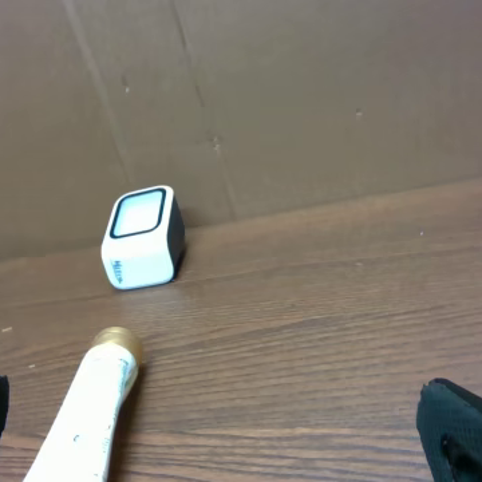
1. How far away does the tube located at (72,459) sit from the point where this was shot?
approx. 287 mm
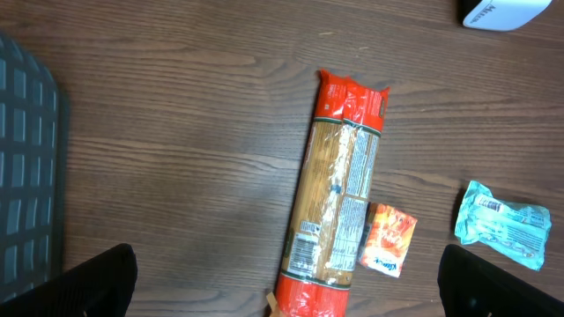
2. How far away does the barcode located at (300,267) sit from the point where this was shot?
approx. 315 mm
